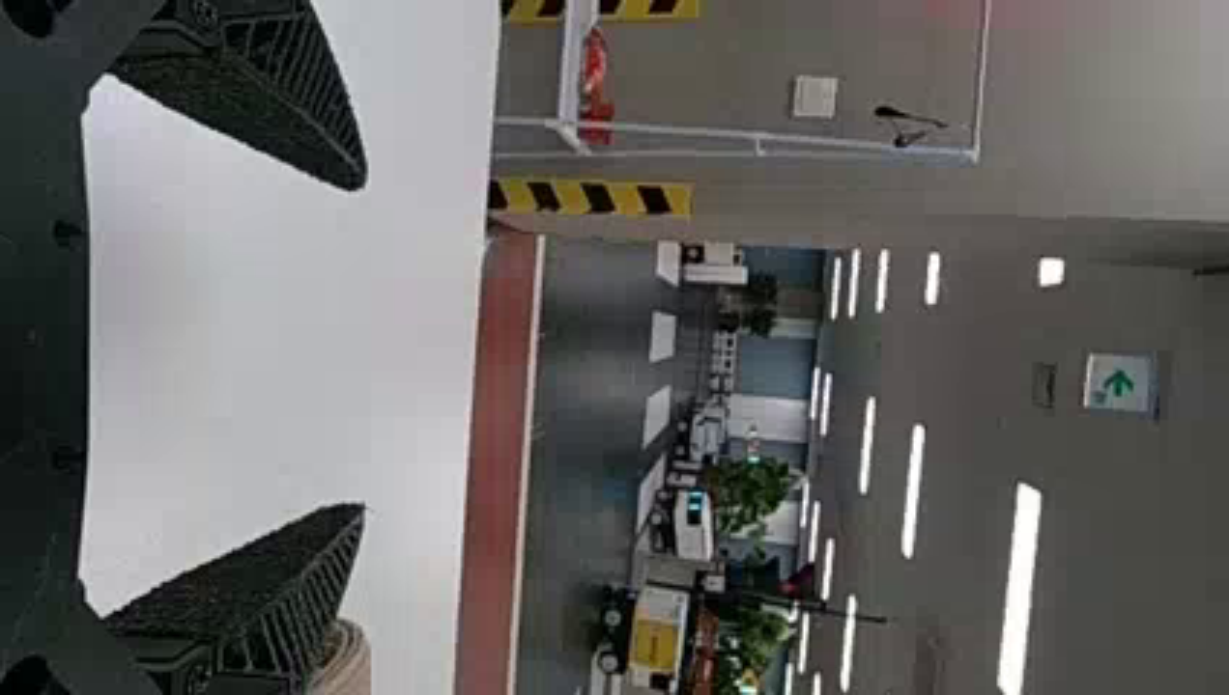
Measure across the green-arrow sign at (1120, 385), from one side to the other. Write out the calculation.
Real size ≈ 22.7 cm
Opposite edges: (1120, 354), (1120, 409)
Size in the image = 409 − 354 = 55 px
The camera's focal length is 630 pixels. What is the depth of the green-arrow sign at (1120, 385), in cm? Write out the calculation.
Depth = focal length × real size / size in the image = 630 × 22.7 / 55 = 260.0 cm
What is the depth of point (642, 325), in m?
6.19
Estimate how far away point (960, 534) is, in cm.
477.8
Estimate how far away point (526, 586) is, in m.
3.42
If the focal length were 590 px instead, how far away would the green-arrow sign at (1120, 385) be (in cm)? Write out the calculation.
Depth = focal length × real size / size in the image = 590 × 22.7 / 55 = 243.5 cm
